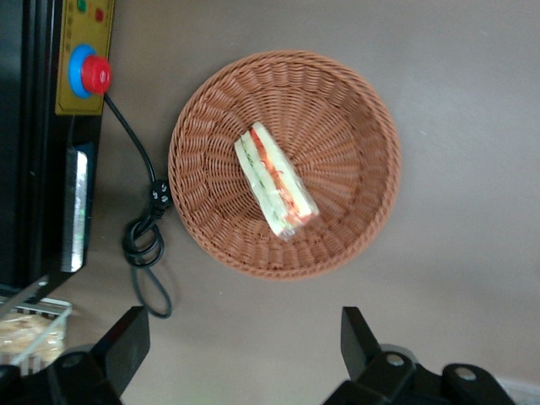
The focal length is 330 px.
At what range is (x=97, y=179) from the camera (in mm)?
475

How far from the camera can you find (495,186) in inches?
18.68

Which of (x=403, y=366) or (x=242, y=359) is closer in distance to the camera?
(x=403, y=366)

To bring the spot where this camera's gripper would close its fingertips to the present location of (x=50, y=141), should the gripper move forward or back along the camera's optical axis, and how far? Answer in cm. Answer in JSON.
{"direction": "forward", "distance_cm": 17.9}

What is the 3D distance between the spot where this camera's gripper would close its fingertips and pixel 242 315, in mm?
395

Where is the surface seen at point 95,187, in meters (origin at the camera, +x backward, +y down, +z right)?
(-0.478, -0.028, -0.259)

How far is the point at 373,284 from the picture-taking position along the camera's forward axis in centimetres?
51.9

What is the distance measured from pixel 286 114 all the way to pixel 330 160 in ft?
0.282

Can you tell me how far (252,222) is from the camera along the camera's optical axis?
47.6 cm

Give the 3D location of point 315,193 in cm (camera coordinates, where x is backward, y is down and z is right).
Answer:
(-46.3, -1.9, 6.1)

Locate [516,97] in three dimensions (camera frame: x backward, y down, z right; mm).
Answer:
(-442, -149, 332)

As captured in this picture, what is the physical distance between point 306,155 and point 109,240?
0.326 m

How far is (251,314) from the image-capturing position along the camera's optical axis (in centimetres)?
53.5

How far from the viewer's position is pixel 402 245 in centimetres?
50.1

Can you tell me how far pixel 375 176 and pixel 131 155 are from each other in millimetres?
341

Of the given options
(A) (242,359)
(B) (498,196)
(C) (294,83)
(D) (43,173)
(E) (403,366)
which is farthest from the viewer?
(A) (242,359)

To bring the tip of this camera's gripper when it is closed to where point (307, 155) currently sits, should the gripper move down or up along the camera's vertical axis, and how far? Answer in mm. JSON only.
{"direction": "up", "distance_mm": 122}

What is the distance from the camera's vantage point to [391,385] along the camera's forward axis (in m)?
0.092

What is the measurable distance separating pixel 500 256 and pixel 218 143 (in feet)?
1.509

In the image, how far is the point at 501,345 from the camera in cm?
54.7

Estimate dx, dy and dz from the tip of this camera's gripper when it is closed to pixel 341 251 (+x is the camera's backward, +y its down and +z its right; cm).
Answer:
(-28.2, 0.9, 10.6)

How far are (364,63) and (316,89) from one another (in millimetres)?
76

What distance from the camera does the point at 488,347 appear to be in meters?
0.548

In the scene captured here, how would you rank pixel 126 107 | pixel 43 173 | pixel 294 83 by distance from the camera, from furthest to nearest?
pixel 126 107 > pixel 294 83 > pixel 43 173

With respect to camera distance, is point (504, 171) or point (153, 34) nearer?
point (153, 34)

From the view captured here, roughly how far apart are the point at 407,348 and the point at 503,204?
276 millimetres

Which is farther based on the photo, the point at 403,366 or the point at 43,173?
the point at 43,173
